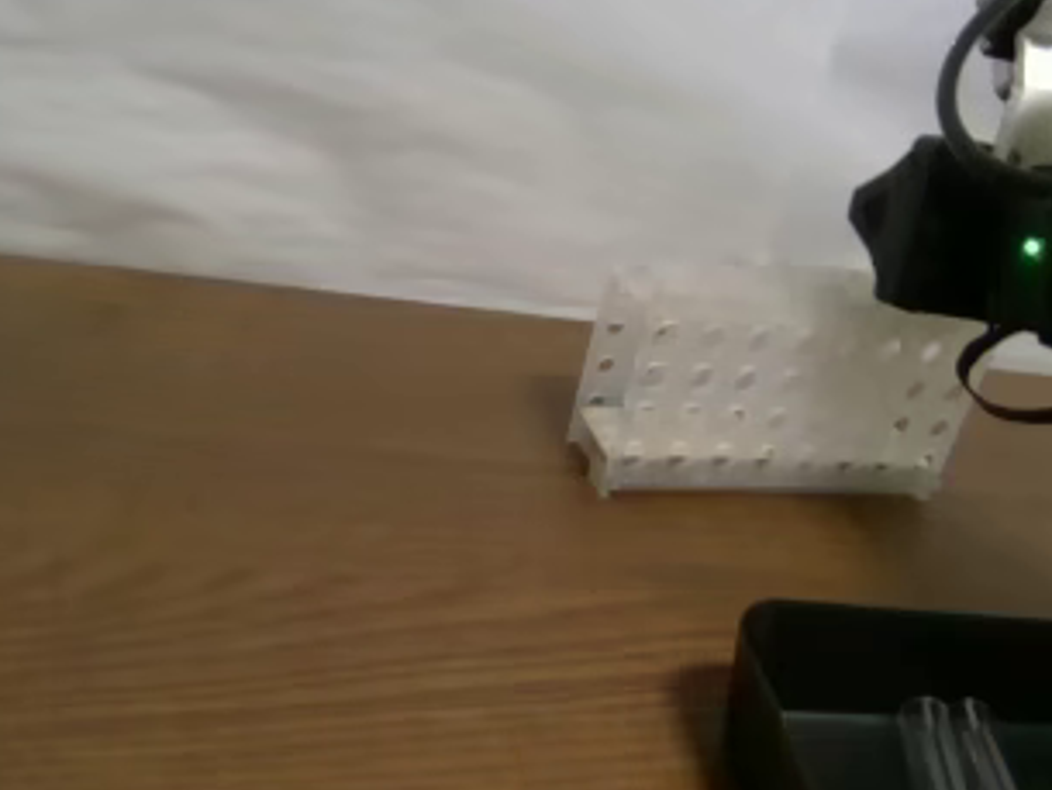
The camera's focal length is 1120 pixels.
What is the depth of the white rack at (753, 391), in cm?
50.9
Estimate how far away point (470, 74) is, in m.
0.579
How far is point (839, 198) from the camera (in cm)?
64.3
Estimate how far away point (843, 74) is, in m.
0.606
